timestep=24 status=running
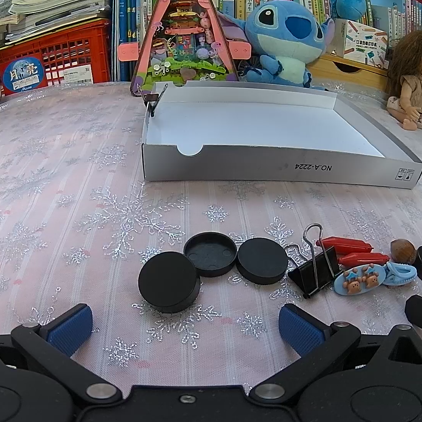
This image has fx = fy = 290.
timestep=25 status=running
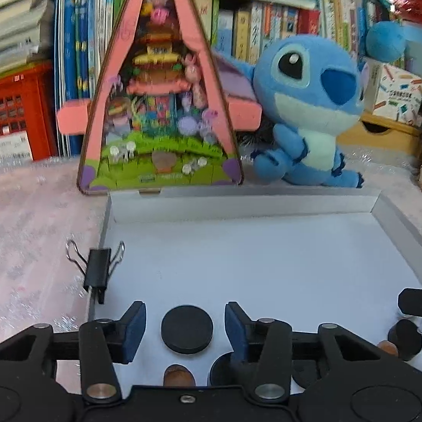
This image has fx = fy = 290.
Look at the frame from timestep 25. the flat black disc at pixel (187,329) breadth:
3.3 cm
